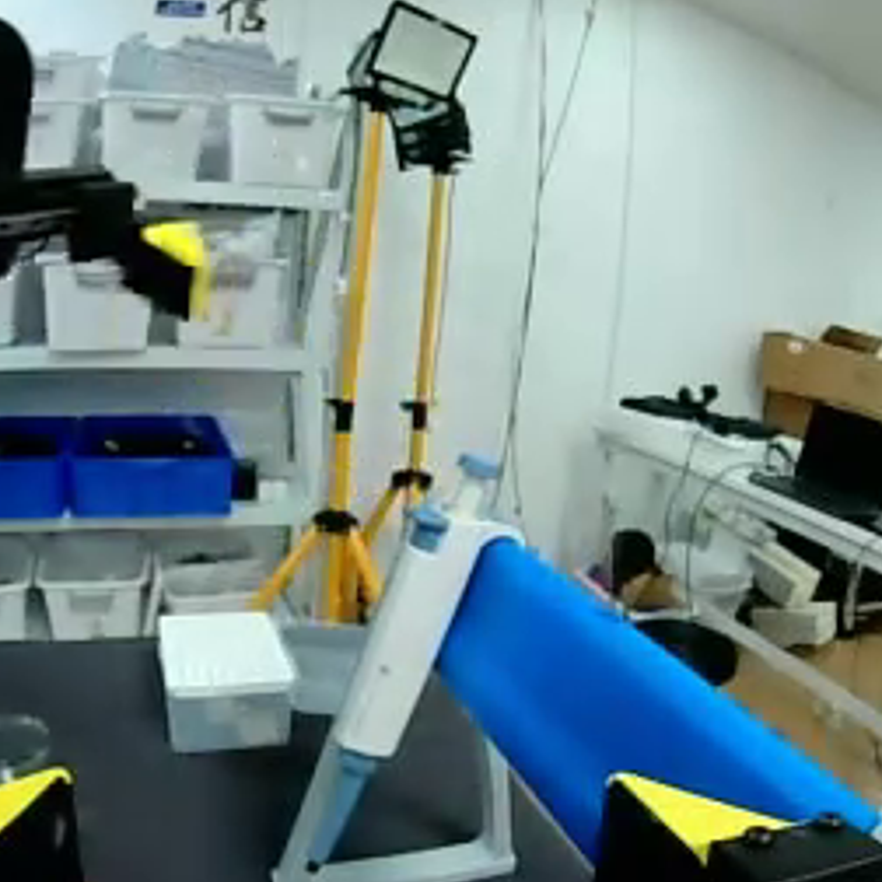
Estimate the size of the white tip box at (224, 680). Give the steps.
True size: about 10.4 cm
Edges: (165, 686), (294, 674)
Size in the image = sqrt((294 - 165)^2 + (686 - 674)^2) = 130 px
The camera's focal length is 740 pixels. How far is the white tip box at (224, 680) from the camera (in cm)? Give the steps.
Distance = focal length * true size / size in the image = 740 * 10.4 / 130 = 59.2 cm
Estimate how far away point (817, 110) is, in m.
2.640
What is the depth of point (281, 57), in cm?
204.3
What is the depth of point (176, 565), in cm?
216.7
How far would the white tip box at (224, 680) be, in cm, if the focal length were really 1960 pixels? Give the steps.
Distance = focal length * true size / size in the image = 1960 * 10.4 / 130 = 156.8 cm
